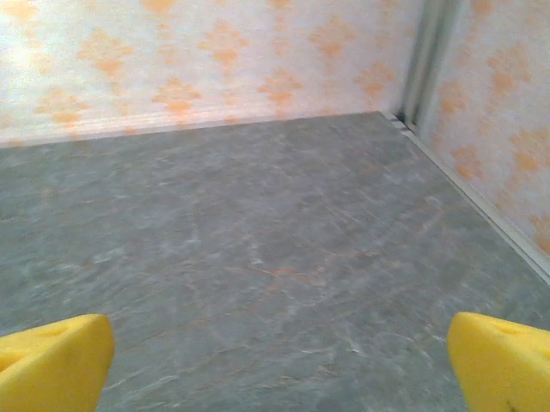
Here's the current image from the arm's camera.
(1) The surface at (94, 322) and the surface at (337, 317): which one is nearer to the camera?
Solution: The surface at (94, 322).
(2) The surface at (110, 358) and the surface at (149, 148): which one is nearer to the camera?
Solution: The surface at (110, 358).
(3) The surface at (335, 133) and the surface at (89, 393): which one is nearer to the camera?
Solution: The surface at (89, 393).
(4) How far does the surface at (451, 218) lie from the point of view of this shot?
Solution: ~12.6 inches.
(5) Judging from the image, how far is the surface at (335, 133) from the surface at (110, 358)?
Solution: ~15.6 inches.
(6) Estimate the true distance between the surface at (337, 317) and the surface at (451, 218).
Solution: ~6.3 inches.
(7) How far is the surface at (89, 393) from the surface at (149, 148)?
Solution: ~14.5 inches.
